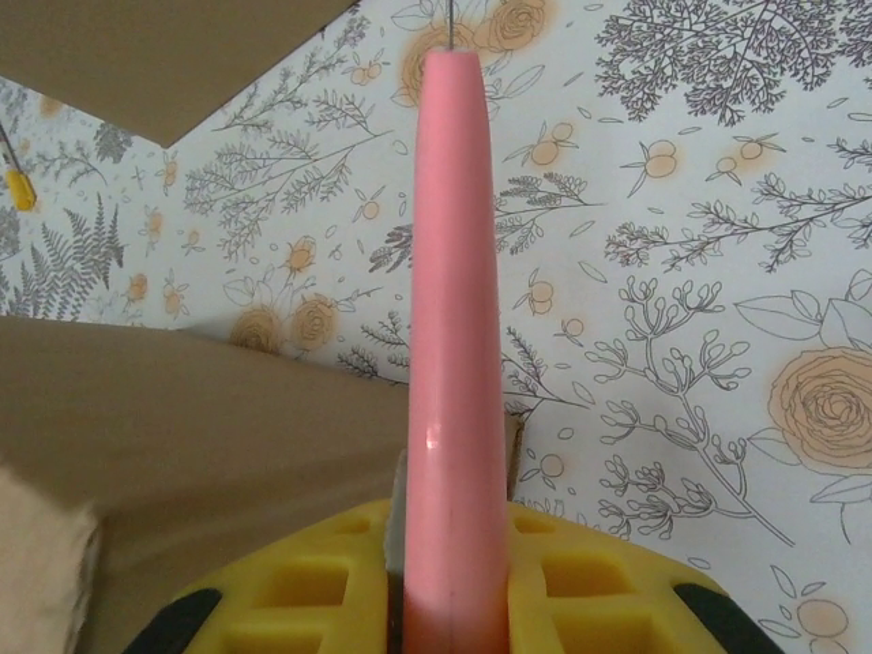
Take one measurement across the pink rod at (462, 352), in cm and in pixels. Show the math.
Physical size ≈ 1.1 cm
Edge pixels: (412, 352), (499, 352)
Size in the image = 499 − 412 = 87 px
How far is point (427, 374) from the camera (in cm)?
6.4
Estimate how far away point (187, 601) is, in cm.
6.3
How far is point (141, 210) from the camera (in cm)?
35.7
